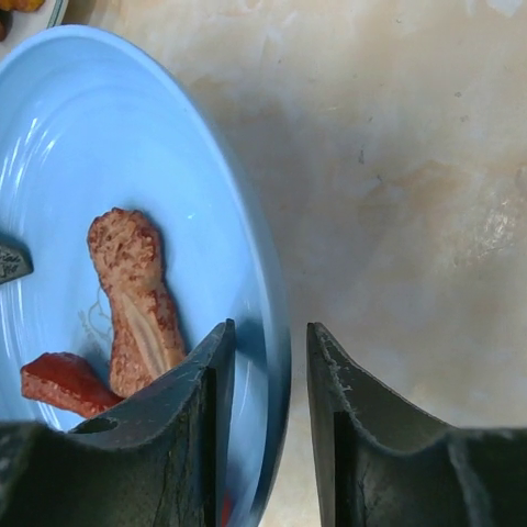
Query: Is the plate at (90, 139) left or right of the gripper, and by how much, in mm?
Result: 70 mm to the left
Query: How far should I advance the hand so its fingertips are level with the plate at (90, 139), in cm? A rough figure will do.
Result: 7 cm
